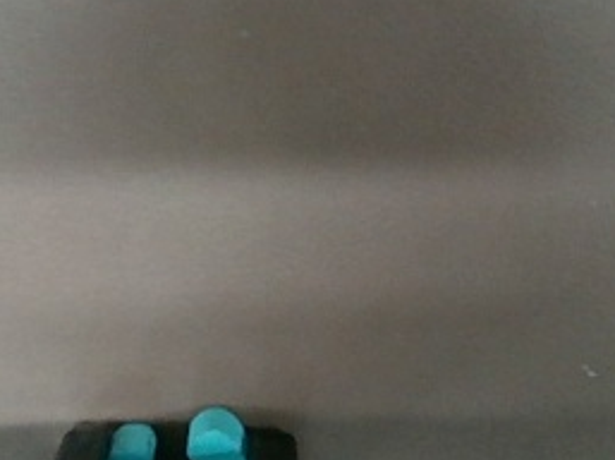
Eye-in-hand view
### What's the 3D distance the point at (393, 190) to the point at (592, 403)? Roughly is fine. Use a full sentence.
The 3D distance between the point at (393, 190) and the point at (592, 403) comes to 5 centimetres.

### Give me the depth of the point at (491, 329). Roughly is fine. Use a full sentence.
The camera is separated from the point at (491, 329) by 16 centimetres.

### So how far away from us is the point at (436, 406) in this picture? Roughly is fine. Use a full sentence.
The distance from the camera to the point at (436, 406) is 16 centimetres.

### The point at (599, 156) and the point at (436, 406): distance? Roughly is fine. Use a full sentence.
Measured point to point, the point at (599, 156) and the point at (436, 406) are 5 centimetres apart.

### distance camera the point at (599, 156)
Roughly is fine. Use a full sentence.
Judging by eye, the point at (599, 156) is 15 centimetres from the camera.

### From this vantage point, how far off is the point at (585, 152)? Roughly is fine. Use a full sentence.
The point at (585, 152) appears at a camera distance of 15 centimetres.

